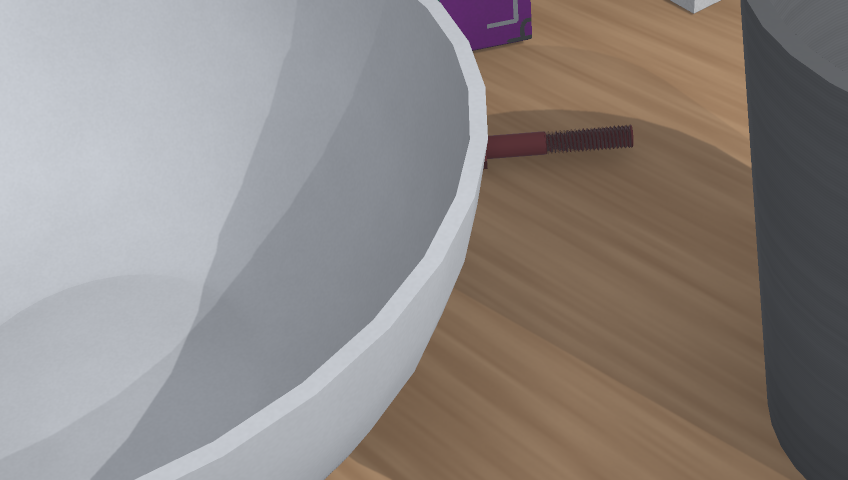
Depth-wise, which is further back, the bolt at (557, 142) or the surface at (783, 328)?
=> bolt at (557, 142)
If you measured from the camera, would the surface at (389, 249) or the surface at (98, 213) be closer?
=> surface at (389, 249)
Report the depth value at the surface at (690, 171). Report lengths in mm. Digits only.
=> 293
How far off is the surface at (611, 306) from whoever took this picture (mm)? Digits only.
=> 262
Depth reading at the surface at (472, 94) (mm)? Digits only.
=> 209
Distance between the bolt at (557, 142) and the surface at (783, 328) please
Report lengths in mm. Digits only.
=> 105
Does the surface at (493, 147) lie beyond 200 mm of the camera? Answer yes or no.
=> yes
